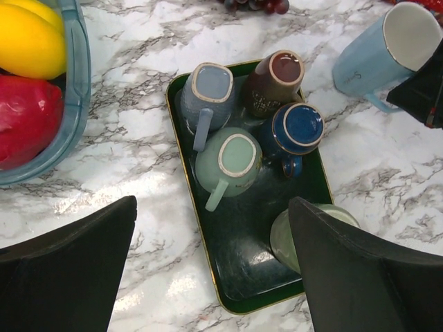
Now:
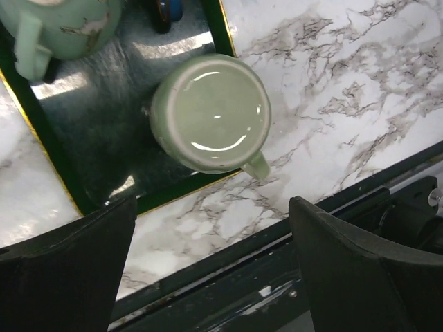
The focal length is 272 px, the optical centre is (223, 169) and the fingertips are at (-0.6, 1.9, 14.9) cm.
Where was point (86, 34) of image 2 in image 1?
[245, 186]
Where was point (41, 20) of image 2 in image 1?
[228, 183]
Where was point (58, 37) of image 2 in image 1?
[231, 189]
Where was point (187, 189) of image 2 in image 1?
[292, 293]
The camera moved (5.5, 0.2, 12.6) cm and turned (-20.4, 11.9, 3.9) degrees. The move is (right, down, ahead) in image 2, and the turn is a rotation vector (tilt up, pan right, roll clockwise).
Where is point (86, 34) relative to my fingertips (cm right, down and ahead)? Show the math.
Same point in image 1: (245, 186)
Lens distortion: small
Corrected for the turn = (245, 186) rotated by (20.4, -11.9, -3.9) degrees = (185, 87)
Disparity in x = 185 - 86 = 99 px
Pixels from centre = 185 - 223 = -38 px
Depth = (focal length × move right - pixels from centre × move ahead) / disparity = (272 × 5.5 - (-38) × 12.6) / 99 = (1496 - (-478.8)) / 99 = 1974.8 / 99 = 19.9 cm
Right of the camera ≈ -10.1 cm
Down from the camera ≈ -10.0 cm
Offset = (right, down, depth) - fingertips = (-10.1, -10.0, 19.9) - (-0.6, 1.9, 14.9) = (-9.5, -11.9, 5.0) cm
Between the fingers? no
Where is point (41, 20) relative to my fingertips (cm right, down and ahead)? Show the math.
Same point in image 1: (228, 183)
Lens distortion: small
Corrected for the turn = (228, 183) rotated by (20.4, -11.9, -3.9) degrees = (167, 84)
Disparity in x = 167 - 41 = 126 px
Pixels from centre = 167 - 223 = -56 px
Depth = (focal length × move right - pixels from centre × move ahead) / disparity = (272 × 5.5 - (-56) × 12.6) / 126 = (1496 - (-705.6)) / 126 = 2201.6 / 126 = 17.5 cm
Right of the camera = (x - centre x) × depth / focal length = (41 - 223) × 17.5 / 272 = -11.7 cm
Down from the camera = (y - centre y) × depth / focal length = (20 - 169) × 17.5 / 272 = -9.6 cm
Offset = (right, down, depth) - fingertips = (-11.7, -9.6, 17.5) - (-0.6, 1.9, 14.9) = (-11.1, -11.5, 2.6) cm
Between the fingers? no
